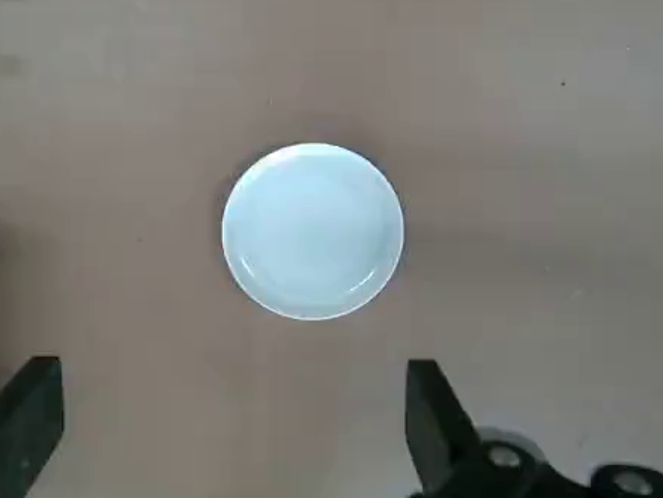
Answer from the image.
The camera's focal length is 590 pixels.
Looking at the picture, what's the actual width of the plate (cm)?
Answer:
I'd estimate 18.4 centimeters.
